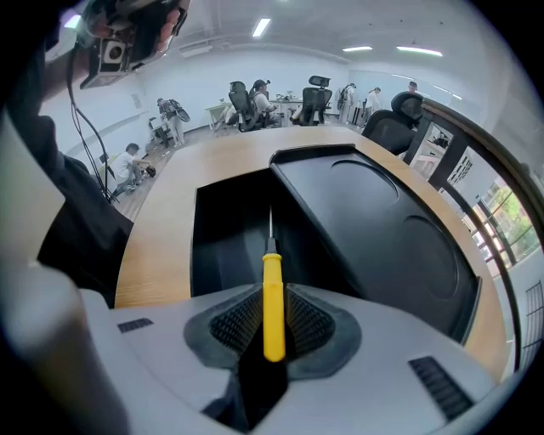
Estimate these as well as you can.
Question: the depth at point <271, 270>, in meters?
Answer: Roughly 0.111 m.

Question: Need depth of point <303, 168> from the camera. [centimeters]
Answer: Roughly 13.8 cm.

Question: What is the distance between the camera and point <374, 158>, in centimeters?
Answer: Roughly 31.5 cm.

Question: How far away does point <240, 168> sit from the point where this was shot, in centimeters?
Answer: Roughly 27.4 cm.

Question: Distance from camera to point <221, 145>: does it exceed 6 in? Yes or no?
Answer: Yes.

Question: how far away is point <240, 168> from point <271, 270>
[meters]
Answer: Roughly 0.242 m.

